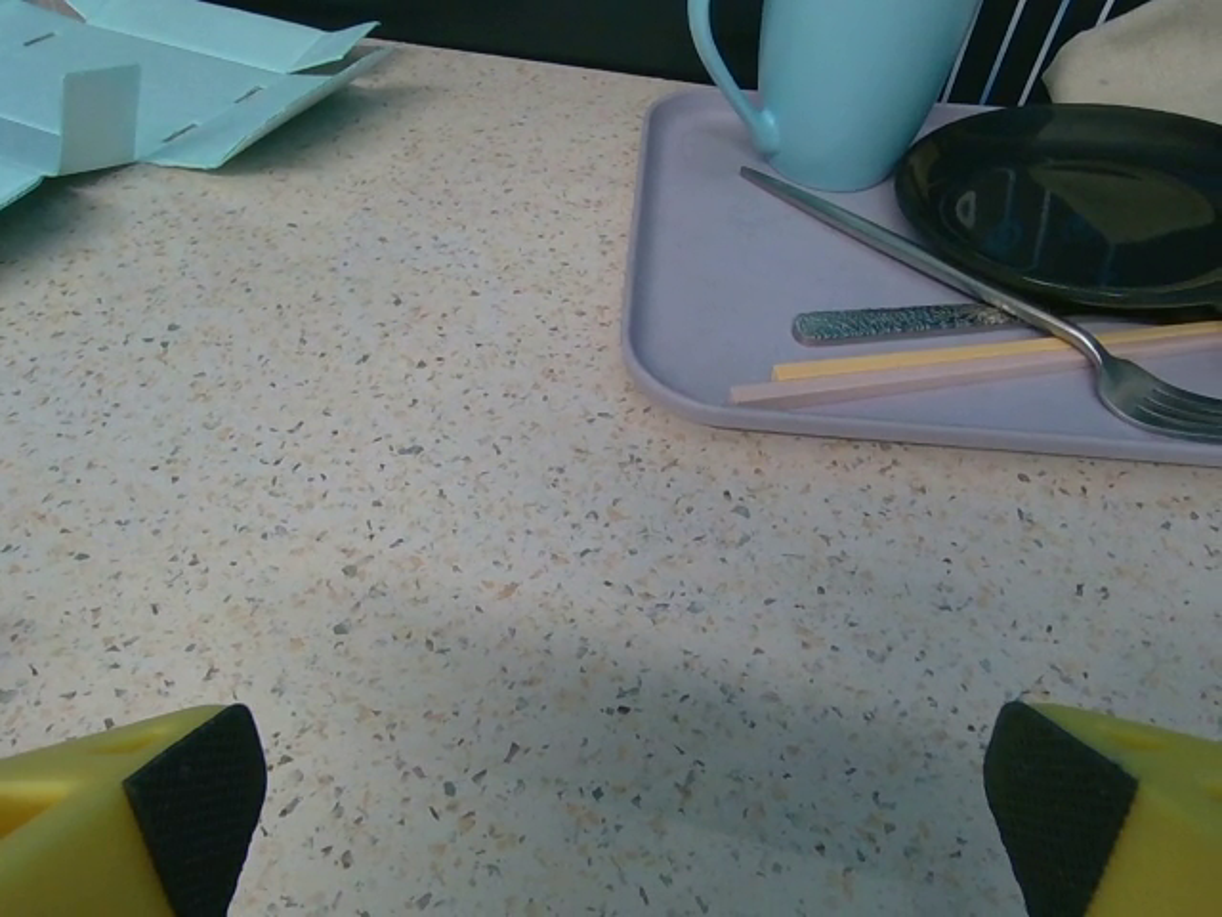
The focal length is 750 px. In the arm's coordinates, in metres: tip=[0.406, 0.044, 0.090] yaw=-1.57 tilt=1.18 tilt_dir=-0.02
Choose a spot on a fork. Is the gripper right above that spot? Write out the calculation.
Fork: pixel (993, 308)
Spot straight below the gripper: (607, 893)
Error right in the image ~ 0.140 m
Error up in the image ~ 0.188 m
Image right, in the arm's axes = (cos(yaw), sin(yaw)) = (cos(-1.57), sin(-1.57)) = (0.001, -1.000)
Image up, in the arm's axes = (-sin(yaw), cos(yaw)) = (1.000, 0.001)
Move = error right * image right + error up * image up = 0.140 * (0.001, -1.000) + 0.188 * (1.000, 0.001) = (0.188, -0.140) m
New position = tip + move = (0.406, 0.044) + (0.188, -0.140) = (0.594, -0.096) m
Distance to move = sqrt(0.188**2 + (-0.140)**2) = 0.234 m
Lined up (within 0.02 m)? 0.234 >= 0.02, so no
